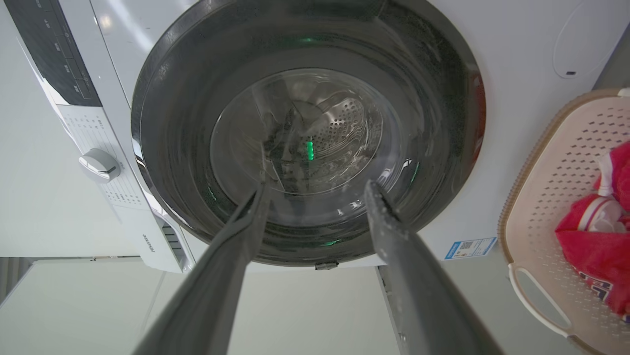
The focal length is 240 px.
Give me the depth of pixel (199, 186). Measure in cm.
37.1 centimetres, roughly.
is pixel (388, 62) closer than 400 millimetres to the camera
Yes.
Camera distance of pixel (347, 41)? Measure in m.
That's 0.260 metres.
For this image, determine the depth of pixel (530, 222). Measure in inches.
16.1 inches.
